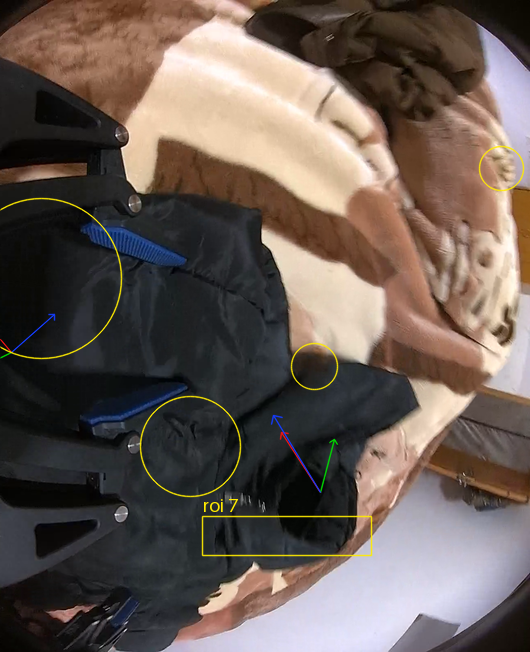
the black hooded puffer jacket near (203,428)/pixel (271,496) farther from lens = pixel (271,496)
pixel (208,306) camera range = 5.1 inches
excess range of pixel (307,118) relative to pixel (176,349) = 3.2 inches
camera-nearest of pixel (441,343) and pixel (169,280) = pixel (169,280)
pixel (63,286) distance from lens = 3.2 inches
